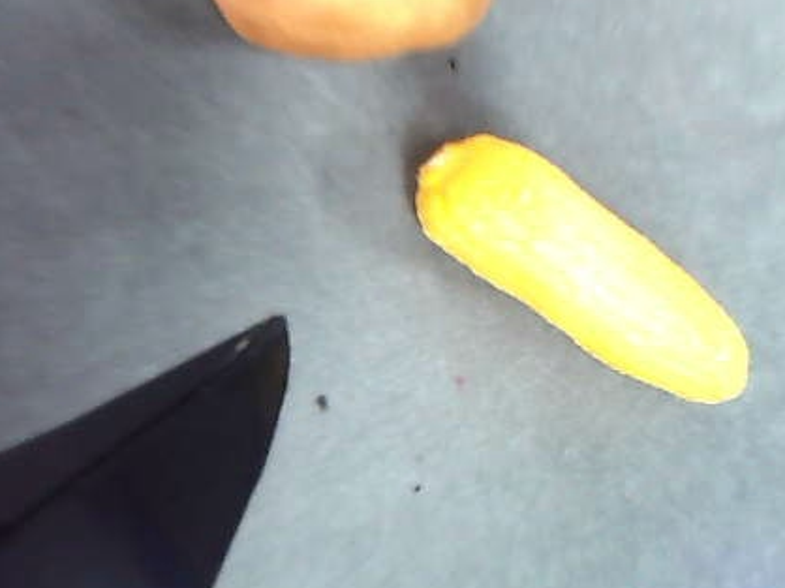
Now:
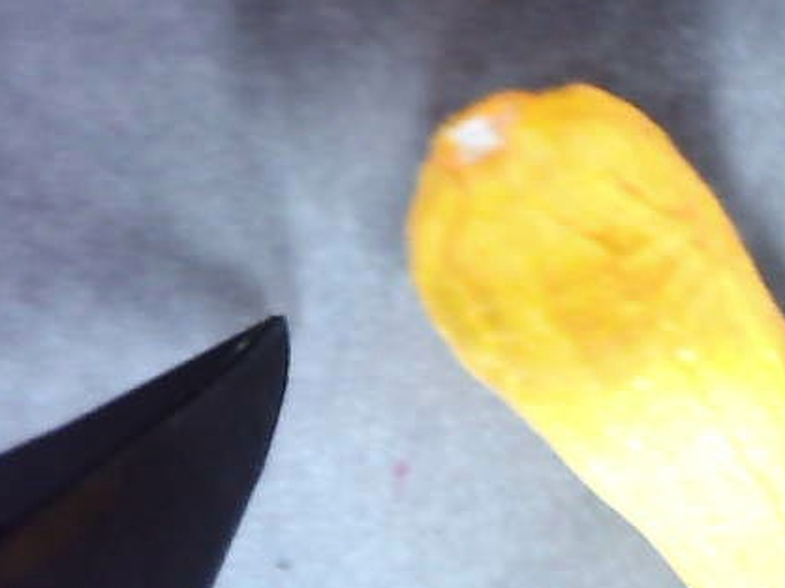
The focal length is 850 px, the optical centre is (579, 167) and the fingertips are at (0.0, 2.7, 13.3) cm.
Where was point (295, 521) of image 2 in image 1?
[418, 429]
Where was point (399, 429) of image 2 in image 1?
[450, 357]
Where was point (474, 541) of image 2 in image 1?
[513, 414]
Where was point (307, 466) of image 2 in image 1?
[413, 393]
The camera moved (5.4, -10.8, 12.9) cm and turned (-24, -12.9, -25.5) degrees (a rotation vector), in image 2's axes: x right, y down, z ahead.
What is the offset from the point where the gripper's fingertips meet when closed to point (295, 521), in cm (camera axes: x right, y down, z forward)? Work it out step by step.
In image 1: (418, 429)
Lens distortion: small
Corrected for the turn = (418, 429) rotated by (24, 12.9, 25.5) degrees = (595, 24)
Shift in y = 24 - 521 = -497 px
Pixels from centre = 24 - 167 = -143 px
Depth = (focal length * move down - pixels from centre * move ahead) / shift = (850 * (-10.8) - (-143) * 12.9) / (-497) = (-9180 - (-1844.7)) / (-497) = -7335.3 / (-497) = 14.8 cm
Right of the camera = (x - centre x) * depth / focal length = (295 - 579) * 14.8 / 850 = -4.9 cm
Down from the camera = (y - centre y) * depth / focal length = (521 - 167) * 14.8 / 850 = 6.2 cm
From the fingertips = (right, down, depth) - fingertips = (-4.9, 6.2, 14.8) - (0.0, 2.7, 13.3) = (-4.9, 3.5, 1.5) cm
Between the fingers? no
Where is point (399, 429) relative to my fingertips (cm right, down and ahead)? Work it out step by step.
In image 1: (450, 357)
Lens distortion: small
Corrected for the turn = (450, 357) rotated by (24, 12.9, 25.5) degrees = (650, -26)
Shift in y = -26 - 429 = -455 px
Pixels from centre = -26 - 167 = -193 px
Depth = (focal length * move down - pixels from centre * move ahead) / shift = (850 * (-10.8) - (-193) * 12.9) / (-455) = (-9180 - (-2489.7)) / (-455) = -6690.3 / (-455) = 14.7 cm
Right of the camera = (x - centre x) * depth / focal length = (399 - 579) * 14.7 / 850 = -3.1 cm
Down from the camera = (y - centre y) * depth / focal length = (429 - 167) * 14.7 / 850 = 4.5 cm
From the fingertips = (right, down, depth) - fingertips = (-3.1, 4.5, 14.7) - (0.0, 2.7, 13.3) = (-3.1, 1.8, 1.4) cm
Between the fingers? no
